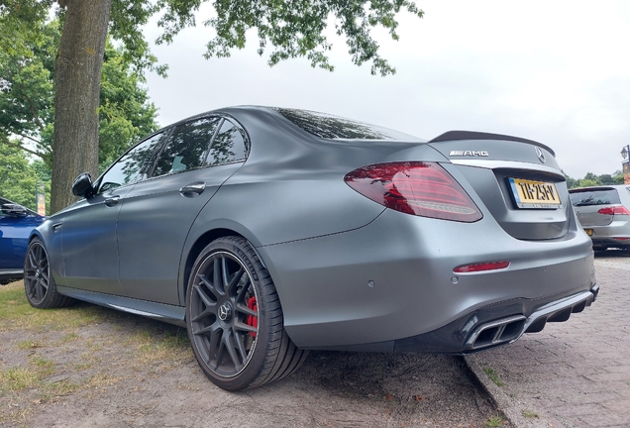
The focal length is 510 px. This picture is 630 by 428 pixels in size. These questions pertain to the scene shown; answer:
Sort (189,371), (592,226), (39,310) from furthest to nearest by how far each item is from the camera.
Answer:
(592,226) → (39,310) → (189,371)

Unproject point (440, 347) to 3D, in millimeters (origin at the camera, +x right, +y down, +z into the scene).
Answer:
(505, 537, 2043)

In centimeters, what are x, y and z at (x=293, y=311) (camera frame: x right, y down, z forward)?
(-10, 44, 229)

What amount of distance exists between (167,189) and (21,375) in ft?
4.32

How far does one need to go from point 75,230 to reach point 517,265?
361cm

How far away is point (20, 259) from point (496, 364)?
6.14 m

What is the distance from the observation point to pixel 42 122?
2456cm

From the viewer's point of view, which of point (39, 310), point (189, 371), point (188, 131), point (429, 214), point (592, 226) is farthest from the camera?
point (592, 226)

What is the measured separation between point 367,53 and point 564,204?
1062 cm

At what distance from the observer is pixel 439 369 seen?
296 centimetres

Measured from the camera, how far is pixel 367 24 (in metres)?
12.5

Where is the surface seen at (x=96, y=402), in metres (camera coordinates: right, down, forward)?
(-1.05, 0.91, 2.43)

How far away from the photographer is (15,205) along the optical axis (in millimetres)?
6672

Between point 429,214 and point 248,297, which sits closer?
point 429,214

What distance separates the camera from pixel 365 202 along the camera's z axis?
6.95 feet

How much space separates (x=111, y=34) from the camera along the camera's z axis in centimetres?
1189

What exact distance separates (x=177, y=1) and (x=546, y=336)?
1118 cm

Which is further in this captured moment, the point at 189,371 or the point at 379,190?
the point at 189,371

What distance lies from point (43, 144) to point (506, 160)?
2665cm

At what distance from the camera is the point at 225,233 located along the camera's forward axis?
2715 mm

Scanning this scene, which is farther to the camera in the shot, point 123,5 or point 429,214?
point 123,5

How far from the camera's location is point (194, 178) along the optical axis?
3037 millimetres

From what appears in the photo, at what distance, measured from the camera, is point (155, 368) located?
2.94 m
